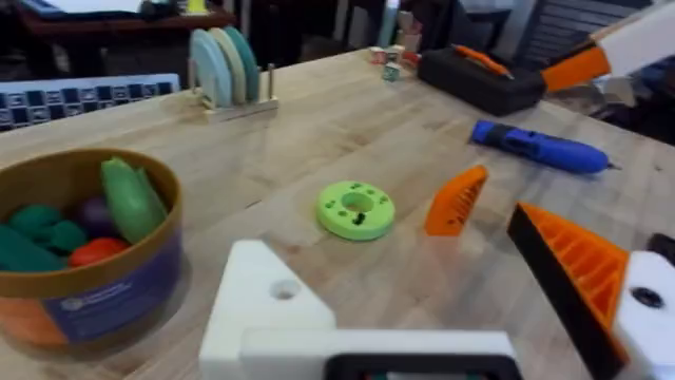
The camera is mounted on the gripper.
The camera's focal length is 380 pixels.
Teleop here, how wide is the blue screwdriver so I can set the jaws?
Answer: 40 mm.
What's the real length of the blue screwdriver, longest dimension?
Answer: 260 mm.
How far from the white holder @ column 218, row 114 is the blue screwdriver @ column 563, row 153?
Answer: 531 mm.
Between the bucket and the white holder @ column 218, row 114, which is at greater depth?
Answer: The white holder.
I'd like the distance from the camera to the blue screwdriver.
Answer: 589 mm.
